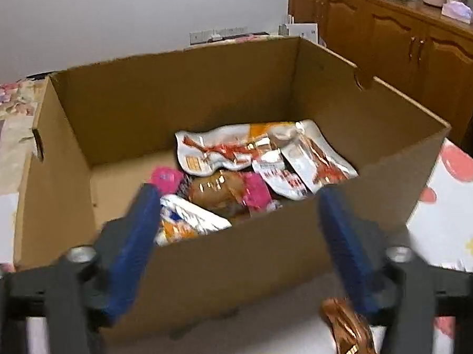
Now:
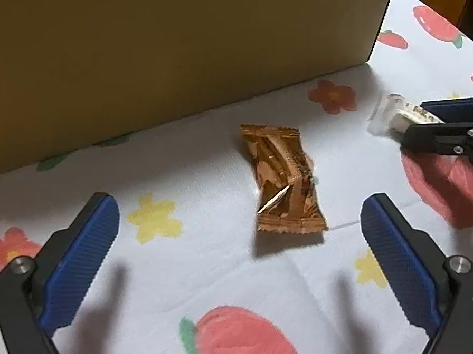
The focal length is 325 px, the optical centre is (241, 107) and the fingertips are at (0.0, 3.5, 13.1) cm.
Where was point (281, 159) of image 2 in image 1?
[350, 323]
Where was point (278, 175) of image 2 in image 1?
[350, 334]
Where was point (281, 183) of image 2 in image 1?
[352, 340]
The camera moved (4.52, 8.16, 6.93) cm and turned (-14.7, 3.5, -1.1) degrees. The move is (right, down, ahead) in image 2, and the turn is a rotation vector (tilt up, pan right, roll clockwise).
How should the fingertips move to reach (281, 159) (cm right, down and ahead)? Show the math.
In image 1: (350, 323)
Lens distortion: too large to triangulate
Estimated depth ~ 15.5 cm
Right of the camera = (x - centre x) * depth / focal length = (281 - 241) * 15.5 / 325 = 1.9 cm
Down from the camera = (y - centre y) * depth / focal length = (159 - 107) * 15.5 / 325 = 2.5 cm
From the fingertips = (right, down, depth) - fingertips = (1.9, 2.5, 15.5) - (0.0, 3.5, 13.1) = (1.9, -1.0, 2.4) cm
Between the fingers? no
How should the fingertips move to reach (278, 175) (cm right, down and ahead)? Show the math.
In image 1: (350, 334)
Lens distortion: too large to triangulate
Estimated depth ~ 14.8 cm
Right of the camera = (x - centre x) * depth / focal length = (278 - 241) * 14.8 / 325 = 1.7 cm
Down from the camera = (y - centre y) * depth / focal length = (175 - 107) * 14.8 / 325 = 3.1 cm
From the fingertips = (right, down, depth) - fingertips = (1.7, 3.1, 14.8) - (0.0, 3.5, 13.1) = (1.7, -0.4, 1.7) cm
Between the fingers? no
